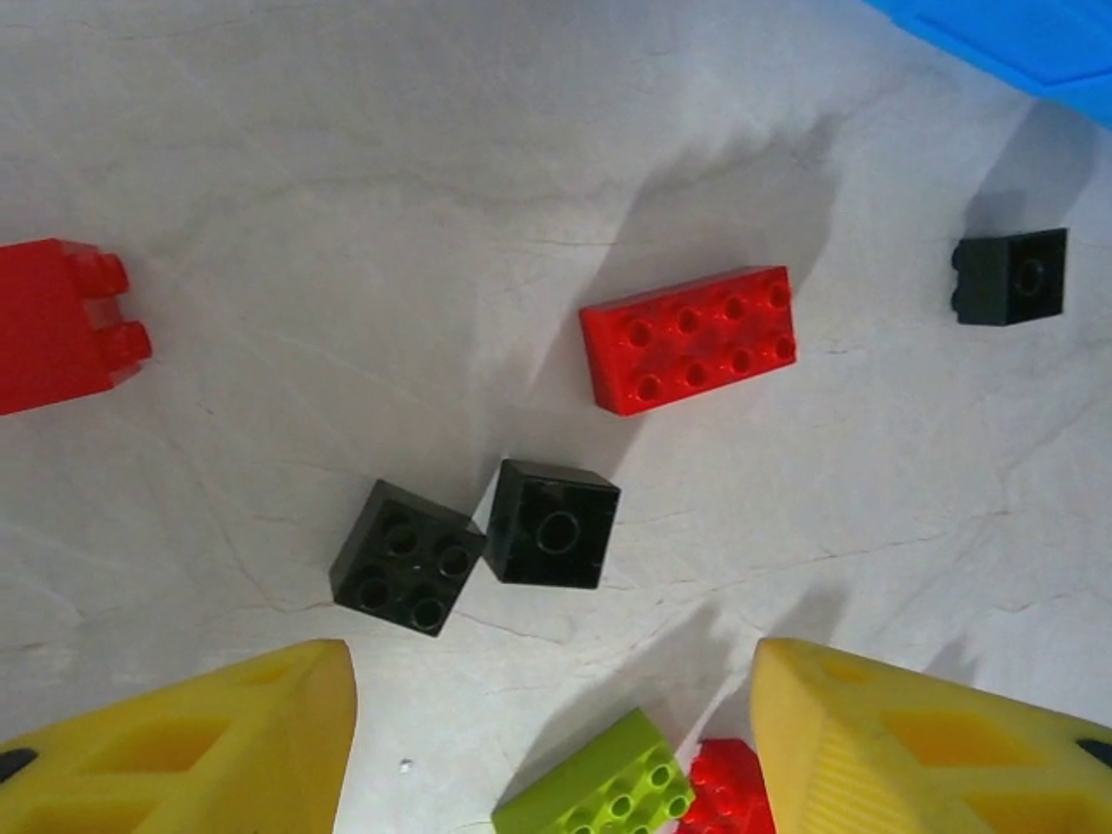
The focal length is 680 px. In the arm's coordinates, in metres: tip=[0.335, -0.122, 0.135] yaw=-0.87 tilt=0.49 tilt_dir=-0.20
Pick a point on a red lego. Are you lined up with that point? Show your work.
Red lego: at (732, 800)
Going straight down, the gripper lands at: (408, 498)
Gap right in the image: about 0.108 m
Gap up in the image: about -0.123 m
Image right, in the arm's axes = (cos(yaw), sin(yaw)) = (cos(-0.87), sin(-0.87)) = (0.645, -0.764)
Image up, in the arm's axes = (-sin(yaw), cos(yaw)) = (0.764, 0.645)
Move = gap right * image right + gap up * image up = 0.108 * (0.645, -0.764) + (-0.123) * (0.764, 0.645) = (-0.024, -0.162) m
New position = tip + move = (0.335, -0.122) + (-0.024, -0.162) = (0.311, -0.284) m
Distance to move = sqrt((-0.024)^2 + (-0.162)^2) = 0.164 m
Lined up (within 0.02 m)? 0.164 >= 0.02, so no
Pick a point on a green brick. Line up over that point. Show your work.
Green brick: at (622, 786)
Going straight down, the gripper lands at: (408, 498)
Gap right in the image: about 0.066 m
Gap up in the image: about -0.108 m
Image right, in the arm's axes = (cos(yaw), sin(yaw)) = (cos(-0.87), sin(-0.87)) = (0.645, -0.764)
Image up, in the arm's axes = (-sin(yaw), cos(yaw)) = (0.764, 0.645)
Move = gap right * image right + gap up * image up = 0.066 * (0.645, -0.764) + (-0.108) * (0.764, 0.645) = (-0.040, -0.120) m
New position = tip + move = (0.335, -0.122) + (-0.040, -0.120) = (0.295, -0.242) m
Distance to move = sqrt((-0.040)^2 + (-0.120)^2) = 0.126 m
Already lined up (within 0.02 m)? 0.126 >= 0.02, so no
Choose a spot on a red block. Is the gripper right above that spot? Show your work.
Red block: at (66, 343)
Going straight down, the gripper lands at: (408, 498)
Gap right in the image: about -0.071 m
Gap up in the image: about 0.044 m
Image right, in the arm's axes = (cos(yaw), sin(yaw)) = (cos(-0.87), sin(-0.87)) = (0.645, -0.764)
Image up, in the arm's axes = (-sin(yaw), cos(yaw)) = (0.764, 0.645)
Move = gap right * image right + gap up * image up = -0.071 * (0.645, -0.764) + 0.044 * (0.764, 0.645) = (-0.012, 0.083) m
New position = tip + move = (0.335, -0.122) + (-0.012, 0.083) = (0.323, -0.039) m
Distance to move = sqrt((-0.012)^2 + 0.083^2) = 0.084 m
Lined up (within 0.02 m)? 0.084 >= 0.02, so no
